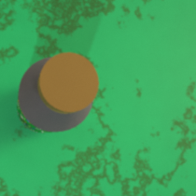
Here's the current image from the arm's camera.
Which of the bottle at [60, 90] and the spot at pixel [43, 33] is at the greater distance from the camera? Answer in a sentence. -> That would be the spot at pixel [43, 33].
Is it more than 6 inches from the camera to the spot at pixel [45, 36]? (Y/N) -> Y.
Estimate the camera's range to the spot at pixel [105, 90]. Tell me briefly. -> About 12.7 inches from the camera.
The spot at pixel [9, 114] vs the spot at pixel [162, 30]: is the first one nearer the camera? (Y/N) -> Y.
